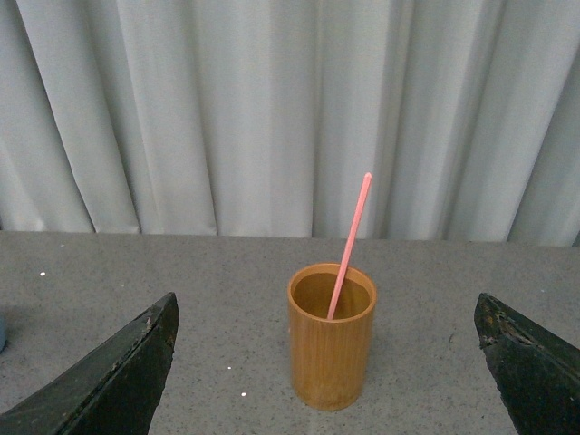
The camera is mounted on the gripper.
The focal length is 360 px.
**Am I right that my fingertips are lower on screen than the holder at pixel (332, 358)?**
no

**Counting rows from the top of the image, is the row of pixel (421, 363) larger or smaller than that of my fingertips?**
larger

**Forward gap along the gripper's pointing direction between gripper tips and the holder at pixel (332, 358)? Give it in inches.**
roughly 5.7 in

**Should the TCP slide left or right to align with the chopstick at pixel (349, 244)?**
right

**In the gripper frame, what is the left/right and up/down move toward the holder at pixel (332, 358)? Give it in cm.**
right 2.9 cm, down 20.2 cm

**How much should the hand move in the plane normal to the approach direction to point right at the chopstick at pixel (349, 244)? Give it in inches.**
right 1.9 in, down 5.1 in

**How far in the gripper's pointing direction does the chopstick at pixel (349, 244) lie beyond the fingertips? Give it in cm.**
roughly 22.3 cm

